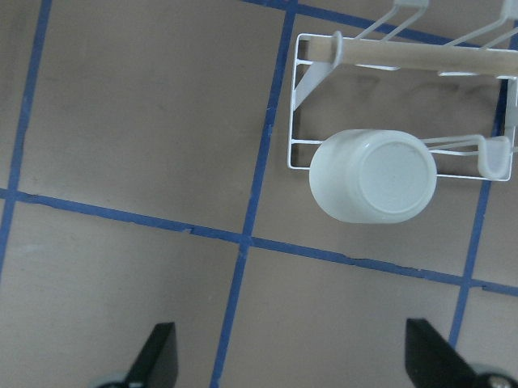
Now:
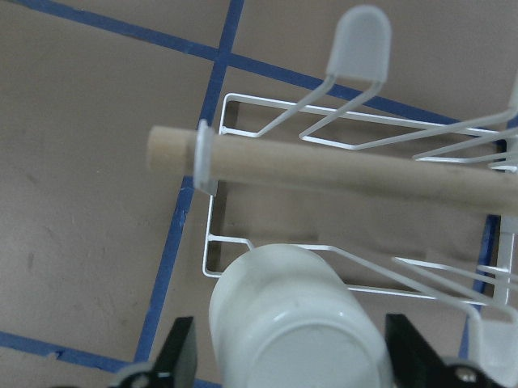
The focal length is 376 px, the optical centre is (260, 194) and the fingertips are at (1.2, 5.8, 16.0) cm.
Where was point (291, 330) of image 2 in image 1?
[381, 147]
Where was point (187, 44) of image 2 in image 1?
[264, 0]
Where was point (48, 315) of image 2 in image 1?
[182, 203]
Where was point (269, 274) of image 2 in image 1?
[358, 134]
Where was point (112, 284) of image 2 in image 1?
[224, 179]
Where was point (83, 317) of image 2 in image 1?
[206, 203]
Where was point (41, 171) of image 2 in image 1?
[168, 102]
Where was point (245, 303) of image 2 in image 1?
[349, 147]
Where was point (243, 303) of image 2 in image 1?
[347, 148]
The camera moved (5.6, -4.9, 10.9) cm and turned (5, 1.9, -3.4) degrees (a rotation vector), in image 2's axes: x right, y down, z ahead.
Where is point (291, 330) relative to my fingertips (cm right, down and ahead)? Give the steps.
In image 1: (381, 147)
Lens distortion: small
Corrected for the turn = (381, 147) rotated by (-5, -1.9, 3.4) degrees = (368, 187)
Shift in y = 187 - 330 = -143 px
Pixels from centre = 187 - 194 = -7 px
Depth = (focal length × move down - pixels from centre × move ahead) / shift = (376 × (-4.9) - (-7) × 10.9) / (-143) = (-1842.4 - (-76.3)) / (-143) = -1766.1 / (-143) = 12.4 cm
Right of the camera = (x - centre x) × depth / focal length = (291 - 260) × 12.4 / 376 = 1.0 cm
Down from the camera = (y - centre y) × depth / focal length = (330 - 194) × 12.4 / 376 = 4.5 cm
Offset = (right, down, depth) - fingertips = (1.0, 4.5, 12.4) - (1.2, 5.8, 16.0) = (-0.2, -1.3, -3.6) cm
Would the fingertips close on that exact spot? maybe
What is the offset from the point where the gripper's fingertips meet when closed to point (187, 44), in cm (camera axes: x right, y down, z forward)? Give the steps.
In image 1: (264, 0)
Lens distortion: small
Corrected for the turn = (264, 0) rotated by (-5, -1.9, 3.4) degrees = (262, 40)
Shift in x = 262 - 187 = 75 px
Pixels from centre = 262 - 260 = 2 px
Depth = (focal length × move right - pixels from centre × move ahead) / shift = (376 × 5.6 - 2 × 10.9) / 75 = (2105.6 - 21.8) / 75 = 2083.8 / 75 = 27.8 cm
Right of the camera = (x - centre x) × depth / focal length = (187 - 260) × 27.8 / 376 = -5.4 cm
Down from the camera = (y - centre y) × depth / focal length = (44 - 194) × 27.8 / 376 = -11.1 cm
Offset = (right, down, depth) - fingertips = (-5.4, -11.1, 27.8) - (1.2, 5.8, 16.0) = (-6.6, -16.9, 11.8) cm
Would the fingertips close on that exact spot? no
